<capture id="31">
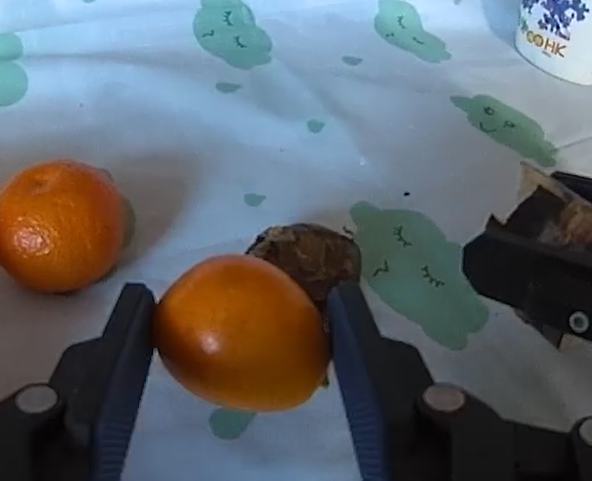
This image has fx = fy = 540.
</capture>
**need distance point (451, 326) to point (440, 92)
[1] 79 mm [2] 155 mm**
2

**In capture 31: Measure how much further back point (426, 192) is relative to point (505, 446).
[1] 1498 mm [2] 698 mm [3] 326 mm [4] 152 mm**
4

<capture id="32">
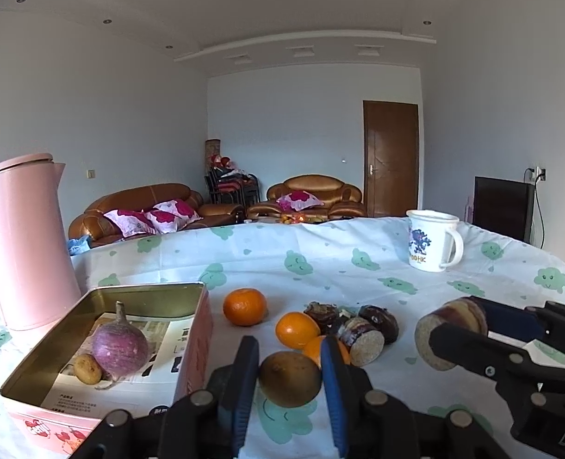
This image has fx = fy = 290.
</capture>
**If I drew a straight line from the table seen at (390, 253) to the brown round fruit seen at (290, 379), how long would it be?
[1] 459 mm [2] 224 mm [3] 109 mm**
1

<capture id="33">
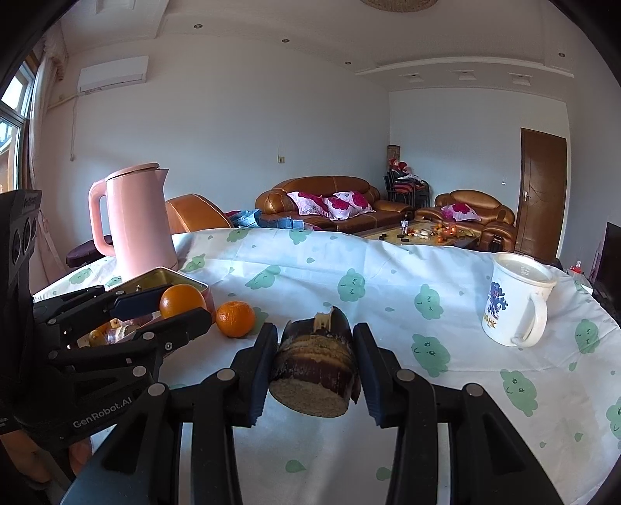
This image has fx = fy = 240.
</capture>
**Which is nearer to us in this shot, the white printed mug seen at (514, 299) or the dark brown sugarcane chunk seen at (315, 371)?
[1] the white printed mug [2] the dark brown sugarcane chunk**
2

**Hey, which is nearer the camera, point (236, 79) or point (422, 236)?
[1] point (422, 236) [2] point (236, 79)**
1

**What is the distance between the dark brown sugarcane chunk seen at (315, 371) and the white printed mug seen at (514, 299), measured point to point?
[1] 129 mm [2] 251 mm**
2

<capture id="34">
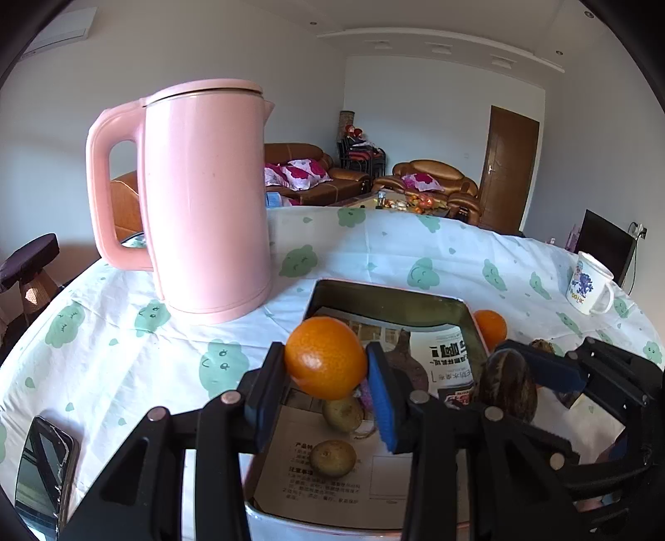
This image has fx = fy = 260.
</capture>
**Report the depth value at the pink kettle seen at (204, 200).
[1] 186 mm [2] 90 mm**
1

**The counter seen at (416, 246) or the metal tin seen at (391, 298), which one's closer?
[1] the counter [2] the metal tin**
2

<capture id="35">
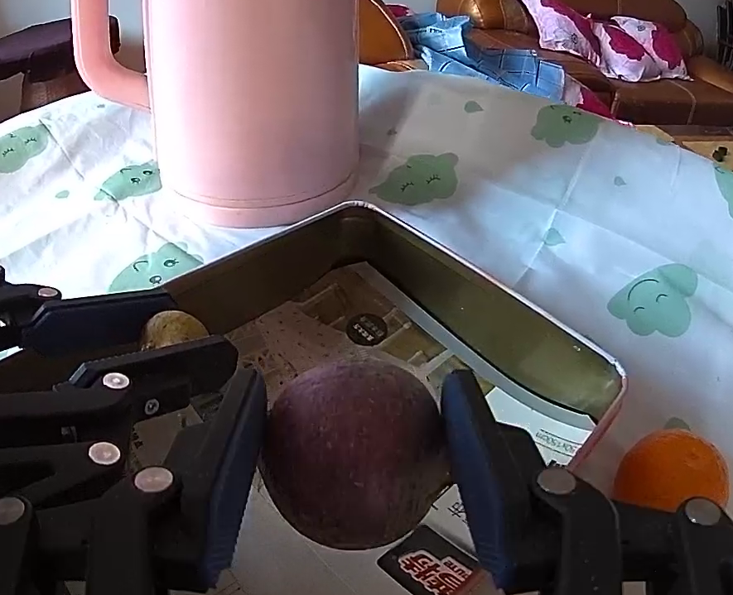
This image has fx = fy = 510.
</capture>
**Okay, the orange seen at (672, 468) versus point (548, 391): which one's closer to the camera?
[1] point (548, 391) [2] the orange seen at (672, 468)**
2

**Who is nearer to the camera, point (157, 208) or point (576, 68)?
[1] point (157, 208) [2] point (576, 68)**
1

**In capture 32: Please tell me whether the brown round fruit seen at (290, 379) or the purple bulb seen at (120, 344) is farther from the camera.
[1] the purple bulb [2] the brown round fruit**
1

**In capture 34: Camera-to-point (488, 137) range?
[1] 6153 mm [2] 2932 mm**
2

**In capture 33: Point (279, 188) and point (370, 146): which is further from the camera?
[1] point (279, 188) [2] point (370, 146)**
2

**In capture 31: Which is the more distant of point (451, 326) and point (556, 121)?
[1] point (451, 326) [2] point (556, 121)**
2

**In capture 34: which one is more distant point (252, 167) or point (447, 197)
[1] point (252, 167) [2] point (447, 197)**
2

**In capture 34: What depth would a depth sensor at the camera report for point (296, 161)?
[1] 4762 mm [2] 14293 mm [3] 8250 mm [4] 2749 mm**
4

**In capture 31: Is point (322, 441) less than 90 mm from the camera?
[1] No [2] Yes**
1

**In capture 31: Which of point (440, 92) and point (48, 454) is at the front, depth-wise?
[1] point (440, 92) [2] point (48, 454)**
2

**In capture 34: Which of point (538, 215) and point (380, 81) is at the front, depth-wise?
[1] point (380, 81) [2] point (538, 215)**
2

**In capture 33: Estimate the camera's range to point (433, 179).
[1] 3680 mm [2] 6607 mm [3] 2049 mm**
1

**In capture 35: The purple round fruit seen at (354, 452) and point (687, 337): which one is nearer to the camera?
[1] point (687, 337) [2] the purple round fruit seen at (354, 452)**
2

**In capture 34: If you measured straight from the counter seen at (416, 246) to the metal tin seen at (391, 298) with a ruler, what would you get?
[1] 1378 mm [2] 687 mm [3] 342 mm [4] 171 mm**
4

